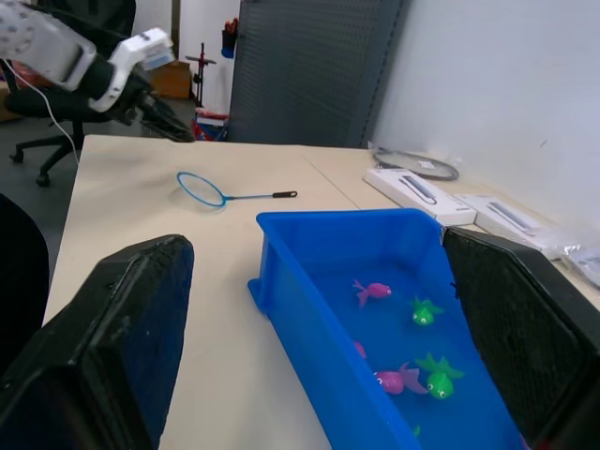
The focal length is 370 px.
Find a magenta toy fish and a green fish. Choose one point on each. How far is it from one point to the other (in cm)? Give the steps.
Magenta toy fish: pixel (378, 291), depth ≈ 35.9 cm
Green fish: pixel (441, 386), depth ≈ 26.3 cm
Difference in the image plane ≈ 5.8 cm
Depth difference = 35.9 - 26.3 = 9.6 cm
Total distance = √(difference in the image plane² + depth difference²) = √(5.8² + 9.6²) = 11.2 cm
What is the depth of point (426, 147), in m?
1.019
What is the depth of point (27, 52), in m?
0.364
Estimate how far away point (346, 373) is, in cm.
21.4
